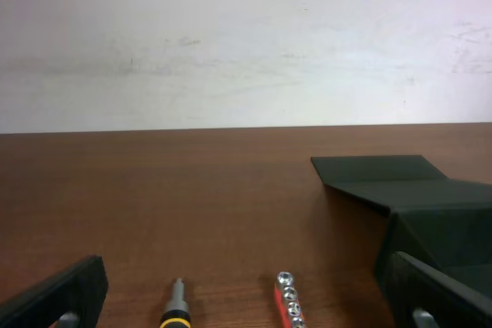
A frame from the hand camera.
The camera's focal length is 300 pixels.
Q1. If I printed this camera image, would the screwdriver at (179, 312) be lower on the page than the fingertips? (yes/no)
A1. Yes

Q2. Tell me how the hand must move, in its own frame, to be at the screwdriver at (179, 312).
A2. 2.2 in to the left, 5.6 in down, 3.6 in forward

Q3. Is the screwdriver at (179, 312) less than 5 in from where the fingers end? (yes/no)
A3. No

